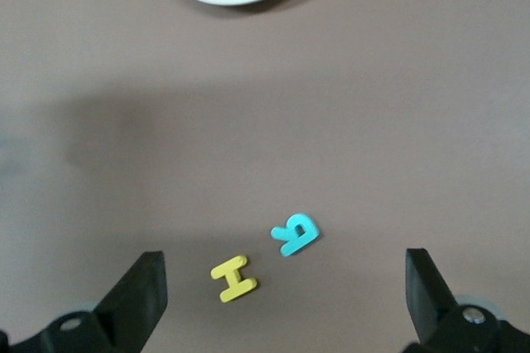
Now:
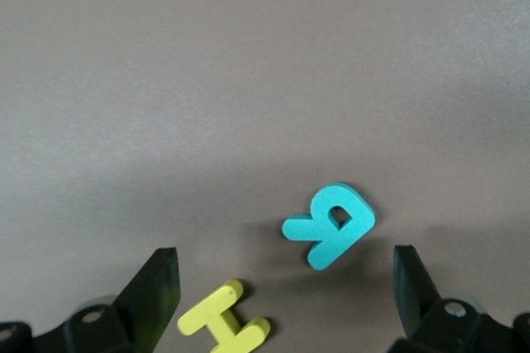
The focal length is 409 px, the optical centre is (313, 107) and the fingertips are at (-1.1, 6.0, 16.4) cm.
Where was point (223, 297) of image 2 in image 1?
[235, 262]
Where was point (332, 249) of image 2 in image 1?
[293, 246]
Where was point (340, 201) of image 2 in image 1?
[302, 222]
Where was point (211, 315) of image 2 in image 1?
[228, 270]
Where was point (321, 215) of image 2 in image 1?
[291, 228]
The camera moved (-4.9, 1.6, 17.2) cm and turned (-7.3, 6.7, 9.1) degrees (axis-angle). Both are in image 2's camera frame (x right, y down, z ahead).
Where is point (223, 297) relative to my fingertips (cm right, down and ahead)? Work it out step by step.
Match in image 1: (235, 262)
Lens distortion: small
Without the rotation = (235, 262) rotated by (7.3, -6.7, -9.1) degrees = (210, 222)
Shift in y = 222 - 297 = -75 px
Pixels from centre = 222 - 107 = 115 px
Depth = (focal length * move down - pixels from centre * move ahead) / shift = (409 * 1.6 - 115 * 17.2) / (-75) = (654.4 - 1978) / (-75) = -1323.6 / (-75) = 17.6 cm
Right of the camera = (x - centre x) * depth / focal length = (223 - 313) * 17.6 / 409 = -3.9 cm
Down from the camera = (y - centre y) * depth / focal length = (297 - 107) * 17.6 / 409 = 8.2 cm
From the fingertips = (right, down, depth) - fingertips = (-3.9, 8.2, 17.6) - (-1.1, 6.0, 16.4) = (-2.8, 2.2, 1.2) cm
Between the fingers? no
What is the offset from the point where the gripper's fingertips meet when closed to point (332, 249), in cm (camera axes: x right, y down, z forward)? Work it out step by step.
Match in image 1: (293, 246)
Lens distortion: small
Without the rotation = (293, 246) rotated by (7.3, -6.7, -9.1) degrees = (264, 196)
Shift in x = 264 - 332 = -68 px
Pixels from centre = 264 - 313 = -49 px
Depth = (focal length * move right - pixels from centre * move ahead) / shift = (409 * (-4.9) - (-49) * 17.2) / (-68) = (-2004.1 - (-842.8)) / (-68) = -1161.3 / (-68) = 17.1 cm
Right of the camera = (x - centre x) * depth / focal length = (332 - 313) * 17.1 / 409 = 0.8 cm
Down from the camera = (y - centre y) * depth / focal length = (249 - 107) * 17.1 / 409 = 5.9 cm
From the fingertips = (right, down, depth) - fingertips = (0.8, 5.9, 17.1) - (-1.1, 6.0, 16.4) = (1.9, -0.1, 0.7) cm
Between the fingers? maybe
